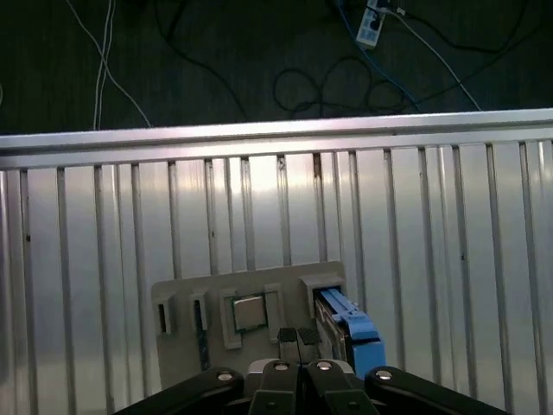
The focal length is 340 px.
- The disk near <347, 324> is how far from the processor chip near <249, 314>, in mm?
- 156 mm
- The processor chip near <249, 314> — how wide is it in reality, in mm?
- 32 mm
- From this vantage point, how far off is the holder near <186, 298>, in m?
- 0.362 m
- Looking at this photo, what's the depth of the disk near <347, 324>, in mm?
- 222 mm
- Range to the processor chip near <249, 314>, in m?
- 0.356 m
